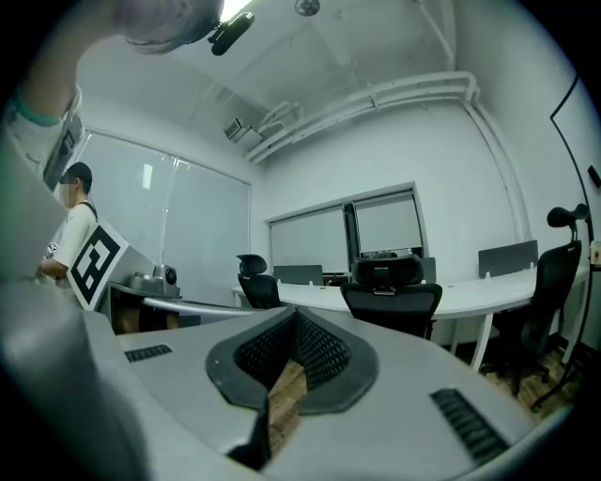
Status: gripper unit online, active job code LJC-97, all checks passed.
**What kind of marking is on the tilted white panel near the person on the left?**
A black-and-white square fiducial marker

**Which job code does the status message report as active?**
LJC-97

**Depth reading at pixel (267, 167) in m? Roughly is fine.**
2.4 m.

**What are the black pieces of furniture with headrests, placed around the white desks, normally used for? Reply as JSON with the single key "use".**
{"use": "sitting on"}

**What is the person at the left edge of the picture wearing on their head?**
The person is wearing a dark cap.

